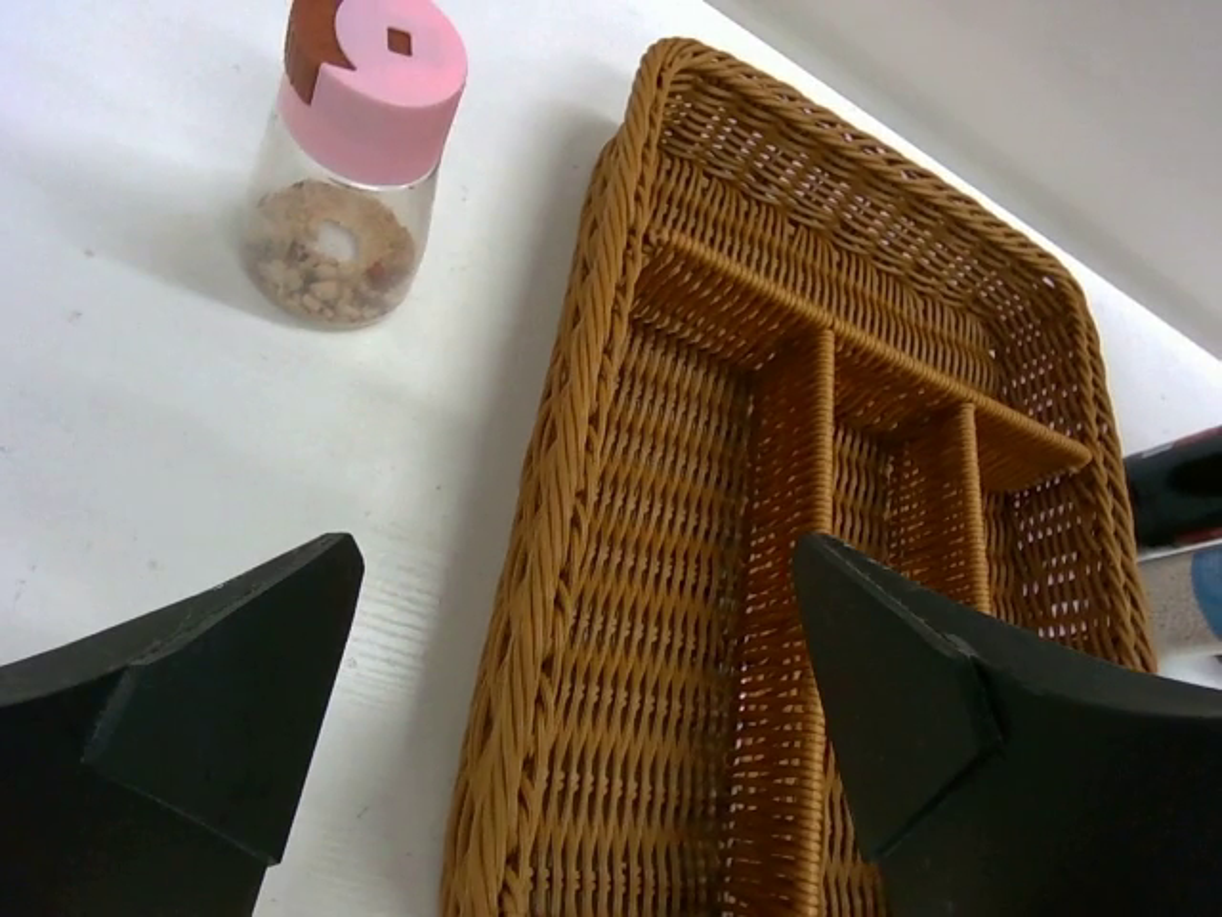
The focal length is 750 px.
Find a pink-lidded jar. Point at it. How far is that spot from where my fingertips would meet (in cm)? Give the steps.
Where the fingertips would meet: at (573, 552), depth ≈ 14.9 cm
Pink-lidded jar: at (375, 67), depth ≈ 19.5 cm
Forward = object depth − fingertip depth = 19.5 − 14.9 = 4.6 cm
Right of the fingertips ≈ -5.4 cm
Down from the fingertips ≈ -12.2 cm
Straight-line distance = √(forward² + right² + down²) = √(4.6² + (-5.4)² + (-12.2)²) = 14.1 cm
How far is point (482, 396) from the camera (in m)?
0.297
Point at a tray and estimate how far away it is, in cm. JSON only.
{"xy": [808, 342], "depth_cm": 31.5}
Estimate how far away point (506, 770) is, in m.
0.190
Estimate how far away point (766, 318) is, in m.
0.313
